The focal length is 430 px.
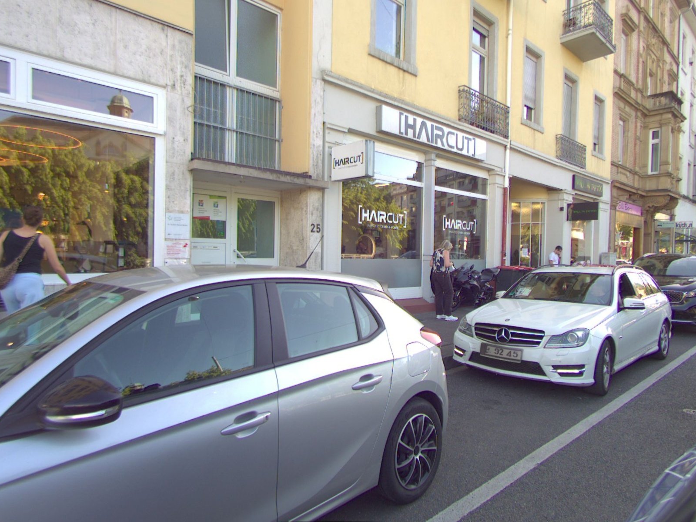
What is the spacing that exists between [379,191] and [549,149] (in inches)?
228

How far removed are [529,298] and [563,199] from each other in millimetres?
11083

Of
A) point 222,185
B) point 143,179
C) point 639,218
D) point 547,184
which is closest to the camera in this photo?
point 143,179

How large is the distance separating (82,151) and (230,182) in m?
4.89

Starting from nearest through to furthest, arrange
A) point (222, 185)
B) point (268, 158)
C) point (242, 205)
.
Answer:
point (222, 185) < point (268, 158) < point (242, 205)

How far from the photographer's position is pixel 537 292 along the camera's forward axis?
7.00 meters

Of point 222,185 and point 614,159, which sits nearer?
point 222,185

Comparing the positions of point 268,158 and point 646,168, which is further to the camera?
point 646,168

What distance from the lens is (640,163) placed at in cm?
2076

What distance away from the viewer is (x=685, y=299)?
28.9ft

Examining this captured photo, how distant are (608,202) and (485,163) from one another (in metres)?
9.54

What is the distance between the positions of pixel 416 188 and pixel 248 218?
4.04 metres

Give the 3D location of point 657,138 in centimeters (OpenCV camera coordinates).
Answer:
(1508, -575, 2163)

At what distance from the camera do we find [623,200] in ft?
63.7

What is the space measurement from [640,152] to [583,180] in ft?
23.7

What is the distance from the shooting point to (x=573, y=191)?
15.7 m

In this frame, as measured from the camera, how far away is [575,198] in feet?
52.0

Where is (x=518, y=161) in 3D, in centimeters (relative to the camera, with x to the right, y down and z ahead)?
(499, -284, 1289)

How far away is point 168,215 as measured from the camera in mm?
5981

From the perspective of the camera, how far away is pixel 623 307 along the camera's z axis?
18.4ft

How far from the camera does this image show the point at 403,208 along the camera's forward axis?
10343mm

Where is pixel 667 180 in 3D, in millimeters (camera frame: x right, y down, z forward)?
(15202, -3691, 21118)

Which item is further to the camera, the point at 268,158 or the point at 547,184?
the point at 547,184
